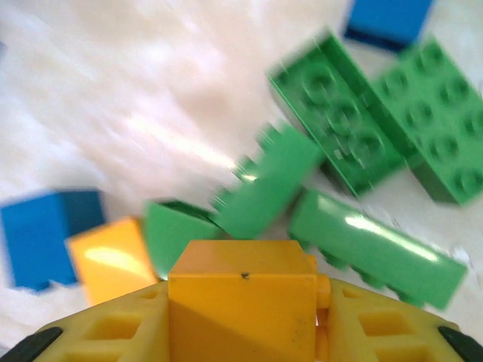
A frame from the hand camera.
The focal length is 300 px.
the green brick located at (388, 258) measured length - 6.6cm
